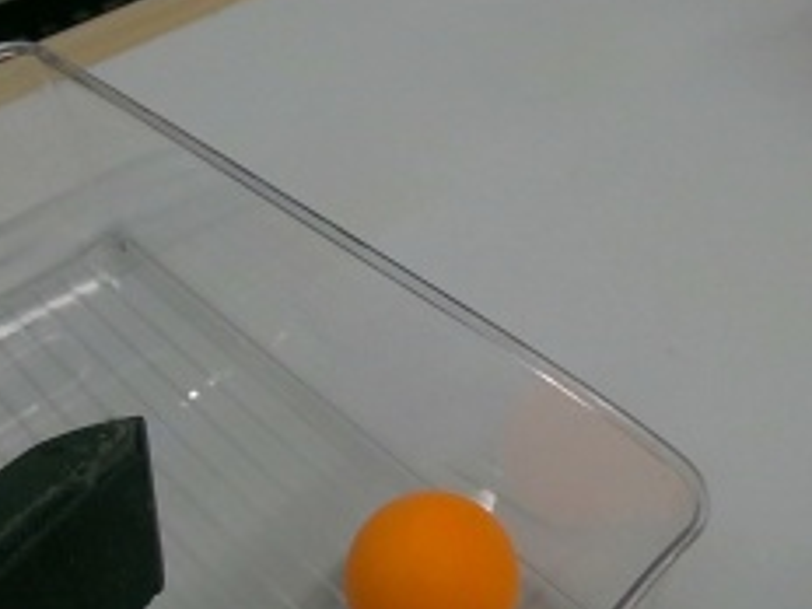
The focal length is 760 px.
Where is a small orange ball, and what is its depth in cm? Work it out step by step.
Location: (432, 561)
Opposite edges: (348, 601), (514, 559)
Size in the image = sqrt((514 - 348)**2 + (601 - 559)**2) = 171 px
Actual size ~ 3.8 cm
Distance = focal length * actual size / size in the image = 760 * 3.8 / 171 = 16.9 cm
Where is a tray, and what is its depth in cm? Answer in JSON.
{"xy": [15, 274], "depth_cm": 27.9}
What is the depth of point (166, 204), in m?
0.305
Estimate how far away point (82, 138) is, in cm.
33.6
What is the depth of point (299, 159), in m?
0.322
